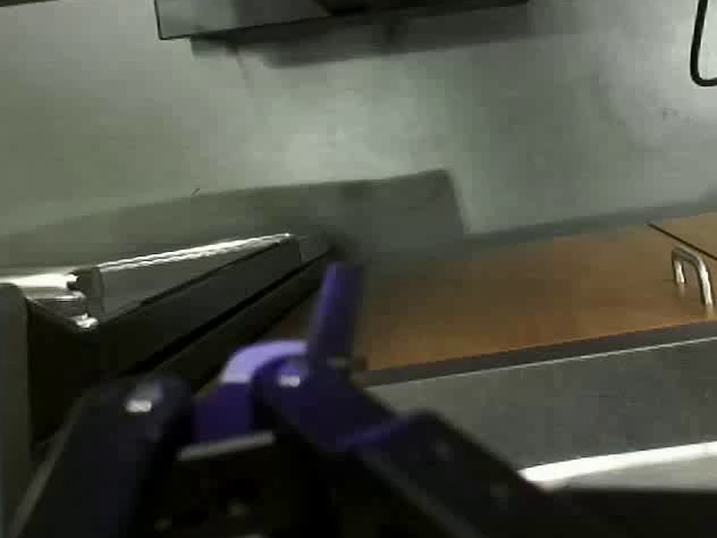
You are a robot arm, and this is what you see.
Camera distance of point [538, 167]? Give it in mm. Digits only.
1103
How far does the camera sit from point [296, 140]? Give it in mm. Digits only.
1148
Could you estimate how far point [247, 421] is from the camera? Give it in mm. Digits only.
115
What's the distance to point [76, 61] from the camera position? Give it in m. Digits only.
1.180
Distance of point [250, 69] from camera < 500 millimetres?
No.
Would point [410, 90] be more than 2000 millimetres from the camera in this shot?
No.
